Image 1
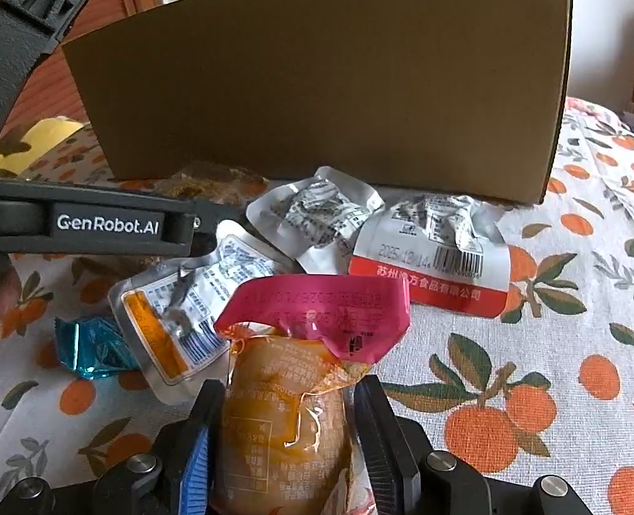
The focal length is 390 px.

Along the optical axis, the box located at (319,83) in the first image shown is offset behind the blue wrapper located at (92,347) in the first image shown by 2.0 inches.
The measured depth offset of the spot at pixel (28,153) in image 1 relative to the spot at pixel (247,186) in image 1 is 10.9 inches.
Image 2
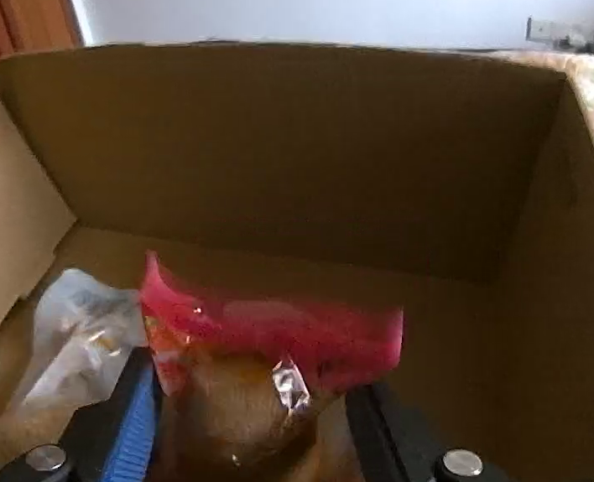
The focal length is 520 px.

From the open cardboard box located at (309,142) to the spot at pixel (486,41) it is 68.8 inches.
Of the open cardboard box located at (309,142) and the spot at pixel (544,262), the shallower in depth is the spot at pixel (544,262).
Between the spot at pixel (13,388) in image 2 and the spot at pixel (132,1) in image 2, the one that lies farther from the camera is the spot at pixel (132,1) in image 2.
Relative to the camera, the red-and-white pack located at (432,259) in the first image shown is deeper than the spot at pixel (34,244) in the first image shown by 2.8 inches.
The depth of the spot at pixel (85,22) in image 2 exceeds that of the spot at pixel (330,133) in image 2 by 67.9 inches.
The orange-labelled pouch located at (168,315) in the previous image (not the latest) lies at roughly 5.4 inches from the camera.
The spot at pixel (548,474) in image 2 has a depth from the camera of 5.0 inches.
